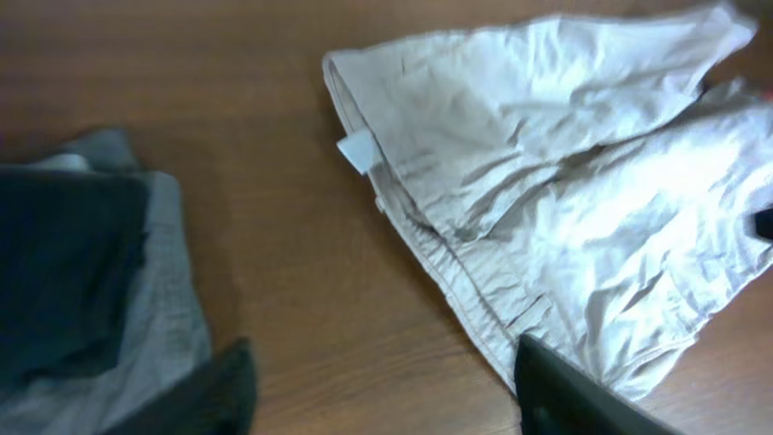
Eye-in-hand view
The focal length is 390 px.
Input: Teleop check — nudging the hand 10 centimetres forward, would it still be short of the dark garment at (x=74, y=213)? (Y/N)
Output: Y
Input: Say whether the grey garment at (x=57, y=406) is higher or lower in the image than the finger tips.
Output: lower
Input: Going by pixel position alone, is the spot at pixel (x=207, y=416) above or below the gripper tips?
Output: below
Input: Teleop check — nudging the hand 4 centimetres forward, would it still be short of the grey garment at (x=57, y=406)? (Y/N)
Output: Y
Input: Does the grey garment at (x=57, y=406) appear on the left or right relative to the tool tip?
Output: left
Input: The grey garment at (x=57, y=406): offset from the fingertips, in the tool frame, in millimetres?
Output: left 196, down 130, forward 87
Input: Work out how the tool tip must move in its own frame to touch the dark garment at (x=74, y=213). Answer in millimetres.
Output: left 200, down 34, forward 154
